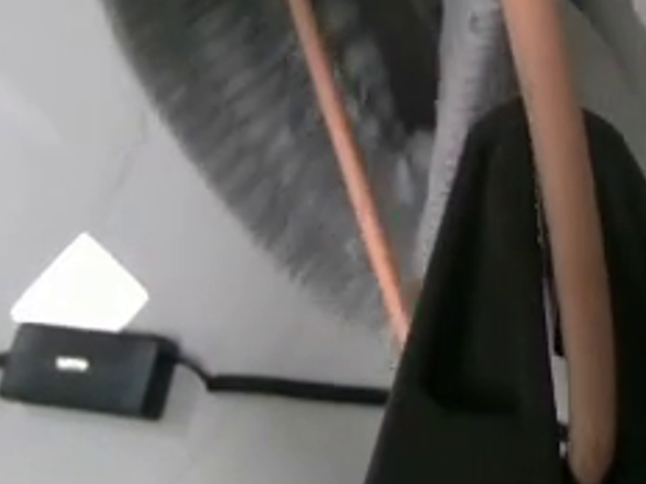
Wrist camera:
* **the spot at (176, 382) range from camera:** 116.4 centimeters.
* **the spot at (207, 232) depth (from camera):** 123.7 centimeters.
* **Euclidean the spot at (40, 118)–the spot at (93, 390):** 45.4 centimeters.
